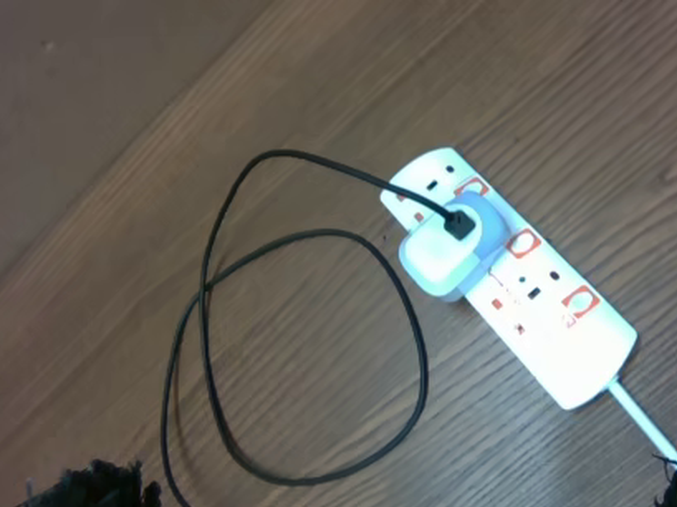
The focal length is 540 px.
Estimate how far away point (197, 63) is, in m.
0.521
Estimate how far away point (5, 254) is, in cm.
56.1
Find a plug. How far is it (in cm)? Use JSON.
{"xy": [452, 247], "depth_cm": 33.8}
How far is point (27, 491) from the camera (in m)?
0.497
